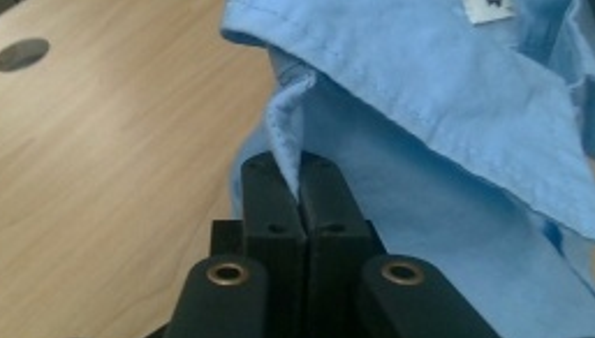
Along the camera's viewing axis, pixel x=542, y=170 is 4.9 in out.
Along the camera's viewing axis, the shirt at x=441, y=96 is 4.5 in out.
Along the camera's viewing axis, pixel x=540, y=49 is 7.1 in out.
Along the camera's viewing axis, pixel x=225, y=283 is 2.8 in out.
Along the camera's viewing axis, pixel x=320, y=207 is 3.4 in out.
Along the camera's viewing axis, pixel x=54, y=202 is 11.0 in out.
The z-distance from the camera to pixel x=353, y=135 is 5.1 in.
